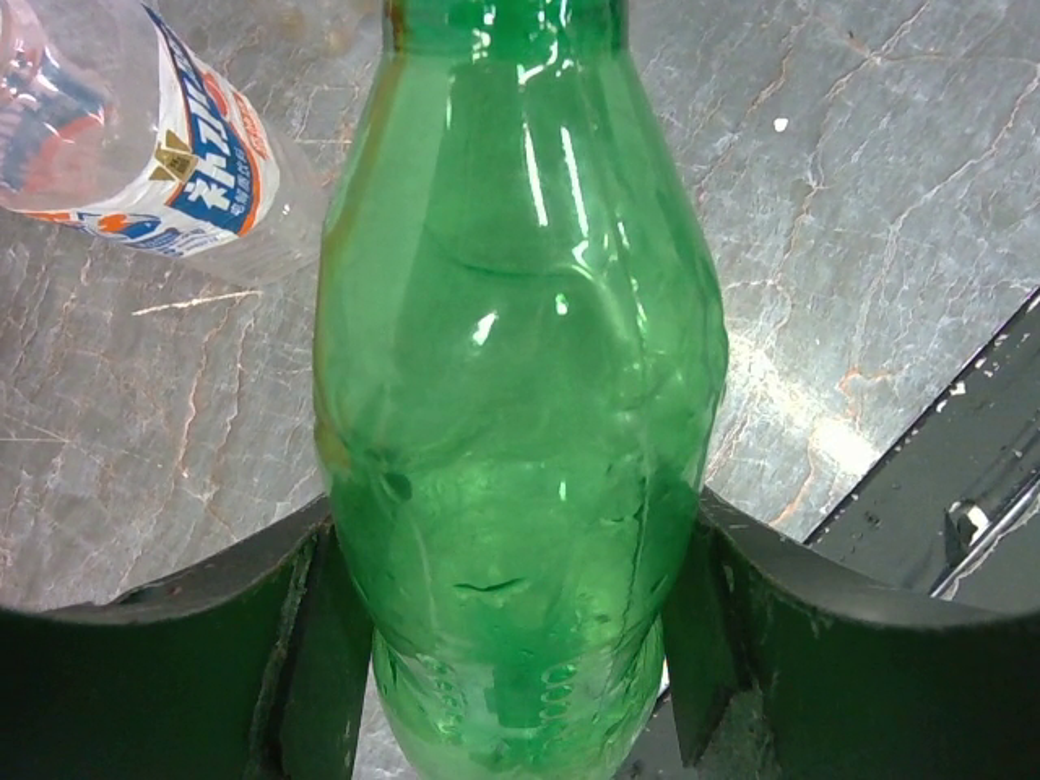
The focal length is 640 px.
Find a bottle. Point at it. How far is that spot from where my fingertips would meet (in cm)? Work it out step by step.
Where the fingertips would meet: at (521, 476), depth ≈ 14.9 cm
Bottle: at (132, 145), depth ≈ 17.3 cm
Ahead = object depth − fingertip depth = 17.3 − 14.9 = 2.4 cm
Right of the fingertips ≈ -10.7 cm
Down from the fingertips ≈ -8.8 cm
Straight-line distance = √(ahead² + right² + down²) = √(2.4² + (-10.7)² + (-8.8)²) = 14.1 cm
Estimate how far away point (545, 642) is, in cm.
8.5
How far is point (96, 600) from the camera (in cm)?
33.0
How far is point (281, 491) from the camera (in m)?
0.326
